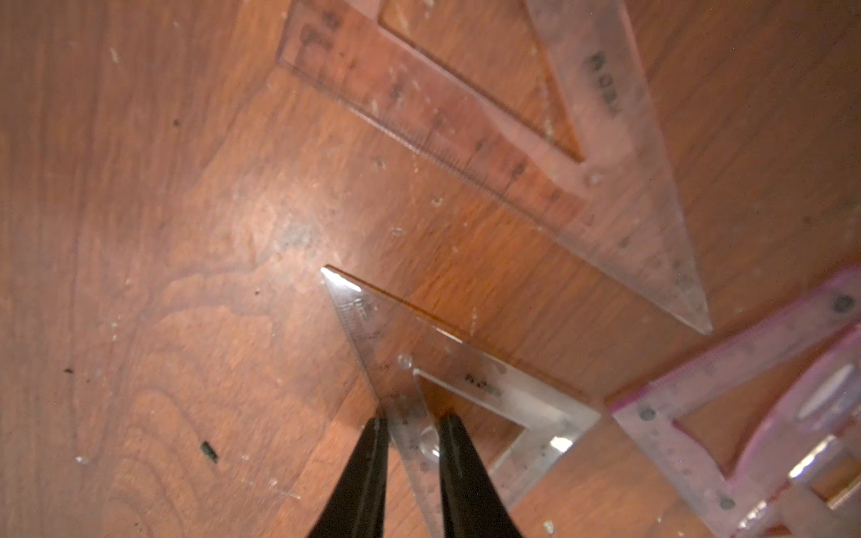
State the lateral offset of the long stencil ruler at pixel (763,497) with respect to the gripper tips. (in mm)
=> 114 right
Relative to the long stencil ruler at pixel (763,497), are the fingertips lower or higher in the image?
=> higher
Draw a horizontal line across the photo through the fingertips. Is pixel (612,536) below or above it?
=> below
